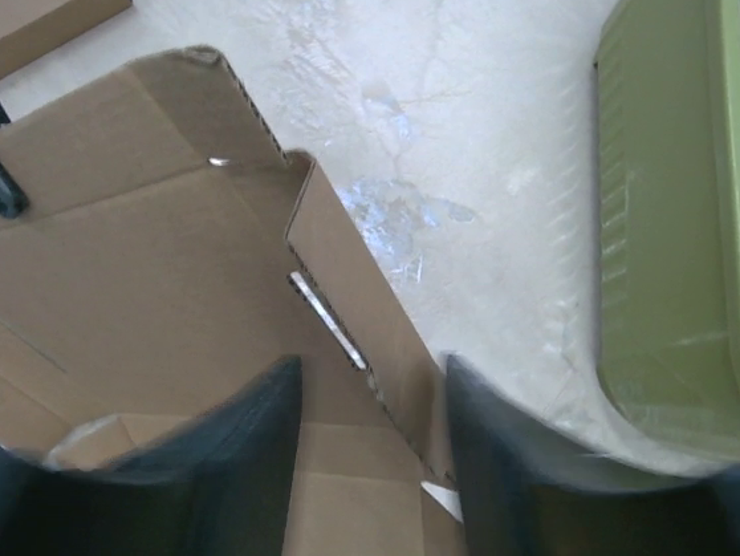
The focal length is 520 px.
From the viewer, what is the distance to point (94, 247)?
176 millimetres

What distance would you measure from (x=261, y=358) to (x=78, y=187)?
81 millimetres

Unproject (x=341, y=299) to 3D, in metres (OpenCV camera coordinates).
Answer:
(-0.007, 0.005, 0.120)

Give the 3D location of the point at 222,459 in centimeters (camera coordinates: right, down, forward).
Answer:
(-2.1, 2.6, 7.4)

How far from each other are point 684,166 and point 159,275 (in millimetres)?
250

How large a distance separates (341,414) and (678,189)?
0.21 m

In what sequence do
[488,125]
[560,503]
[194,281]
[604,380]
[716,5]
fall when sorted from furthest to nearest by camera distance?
1. [488,125]
2. [604,380]
3. [716,5]
4. [194,281]
5. [560,503]

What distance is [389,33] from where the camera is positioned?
40.8 centimetres

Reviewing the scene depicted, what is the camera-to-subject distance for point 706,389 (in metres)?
0.24

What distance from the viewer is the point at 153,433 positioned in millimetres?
284

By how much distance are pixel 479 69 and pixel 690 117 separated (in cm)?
18.4

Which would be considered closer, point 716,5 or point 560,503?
point 560,503

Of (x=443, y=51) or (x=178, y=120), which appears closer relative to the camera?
(x=178, y=120)

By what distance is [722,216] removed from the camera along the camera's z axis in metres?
0.23

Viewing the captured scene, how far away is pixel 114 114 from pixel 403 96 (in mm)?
298

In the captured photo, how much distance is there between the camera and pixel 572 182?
0.39m

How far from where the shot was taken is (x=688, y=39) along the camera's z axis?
0.27m

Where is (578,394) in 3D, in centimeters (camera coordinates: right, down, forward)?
(14.6, 8.2, 35.8)

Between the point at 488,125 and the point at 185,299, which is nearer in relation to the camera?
the point at 185,299

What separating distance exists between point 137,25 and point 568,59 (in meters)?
0.33

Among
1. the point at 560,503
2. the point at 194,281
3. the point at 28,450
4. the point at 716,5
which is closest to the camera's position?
the point at 560,503

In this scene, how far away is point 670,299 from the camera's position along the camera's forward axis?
264mm

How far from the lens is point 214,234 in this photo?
0.15m
